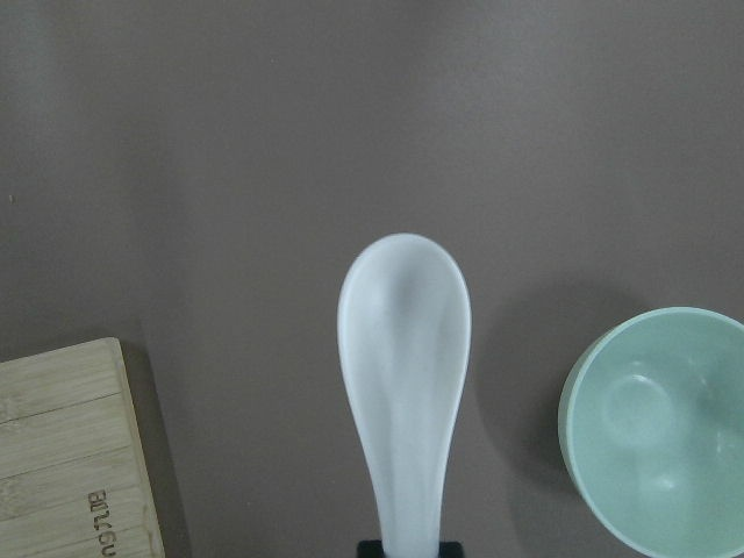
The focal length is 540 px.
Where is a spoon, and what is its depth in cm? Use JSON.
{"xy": [403, 302], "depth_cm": 21.7}
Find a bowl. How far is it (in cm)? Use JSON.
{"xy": [652, 409], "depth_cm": 33.5}
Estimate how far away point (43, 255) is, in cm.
33.3
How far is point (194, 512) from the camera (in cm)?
32.0
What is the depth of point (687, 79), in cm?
37.2
